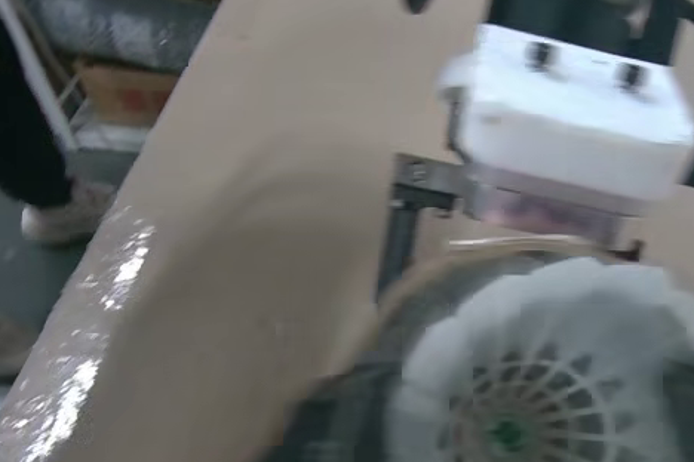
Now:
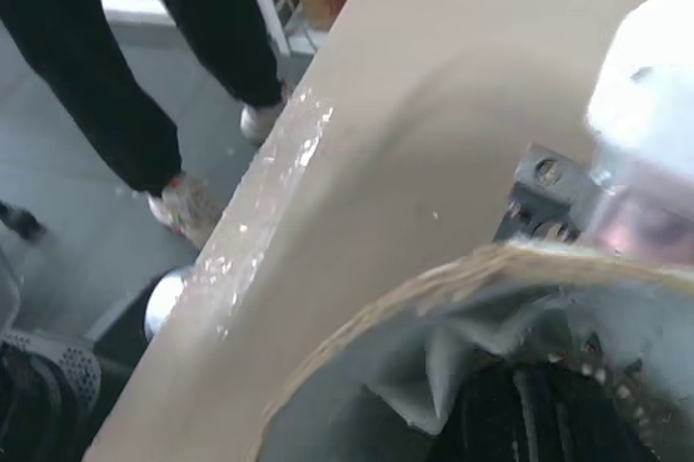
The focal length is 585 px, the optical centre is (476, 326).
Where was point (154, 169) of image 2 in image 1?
out of view
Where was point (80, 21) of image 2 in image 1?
out of view
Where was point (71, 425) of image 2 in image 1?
out of view
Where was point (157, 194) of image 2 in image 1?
out of view
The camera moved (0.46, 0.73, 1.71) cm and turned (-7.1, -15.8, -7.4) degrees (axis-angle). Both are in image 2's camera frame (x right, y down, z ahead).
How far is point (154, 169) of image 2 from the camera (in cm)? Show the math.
In image 1: out of view, so can't triangulate
Estimated depth ≈ 100.6 cm
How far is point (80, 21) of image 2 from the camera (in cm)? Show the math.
In image 1: out of view, so can't triangulate
Estimated depth ≈ 82.8 cm
